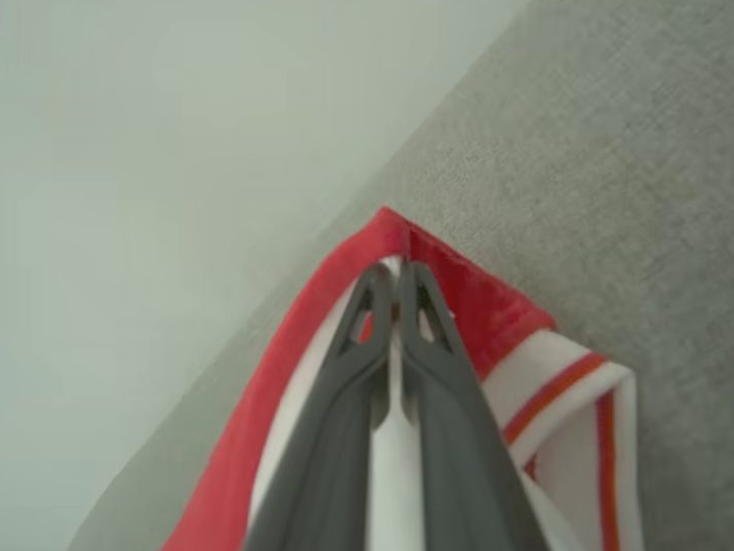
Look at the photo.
Find the distance between the spot at (217, 1) and the camera. (in cm)
30.7
Tell me the distance from the camera to the spot at (92, 86). (in cm)
33.6
Say whether the spot at (179, 28) sits closer to the lens than the spot at (136, 135) does. Write 1 for yes and 0 for no.
1
Between the spot at (86, 59) and the spot at (287, 211), what's closest to the camera?
spot at (86, 59)
